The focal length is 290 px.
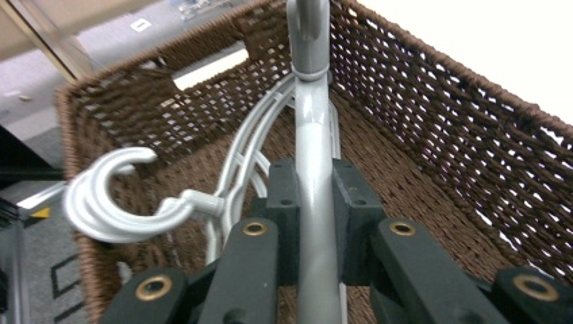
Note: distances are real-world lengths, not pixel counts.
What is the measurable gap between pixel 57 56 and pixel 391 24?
4.954 ft

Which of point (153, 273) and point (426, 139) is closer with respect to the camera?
point (153, 273)

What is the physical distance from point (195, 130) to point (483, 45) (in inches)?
14.96

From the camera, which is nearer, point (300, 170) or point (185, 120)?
point (300, 170)

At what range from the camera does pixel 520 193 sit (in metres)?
0.196

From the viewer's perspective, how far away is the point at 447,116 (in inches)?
8.67

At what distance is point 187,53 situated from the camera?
268mm

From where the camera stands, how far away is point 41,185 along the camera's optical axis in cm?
117.1

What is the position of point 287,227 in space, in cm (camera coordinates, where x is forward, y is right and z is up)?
(7.9, 0.0, -1.8)

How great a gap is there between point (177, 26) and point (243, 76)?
5.807 ft

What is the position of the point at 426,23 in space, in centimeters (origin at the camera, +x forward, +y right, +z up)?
(42.1, 20.4, 20.0)

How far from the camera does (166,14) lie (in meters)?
1.907

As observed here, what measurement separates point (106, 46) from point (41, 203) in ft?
3.547

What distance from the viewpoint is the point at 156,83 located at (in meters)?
0.271

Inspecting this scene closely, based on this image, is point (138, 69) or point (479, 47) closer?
point (138, 69)

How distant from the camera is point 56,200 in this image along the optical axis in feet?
3.905

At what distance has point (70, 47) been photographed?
1.450m

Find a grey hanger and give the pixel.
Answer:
[314, 168]
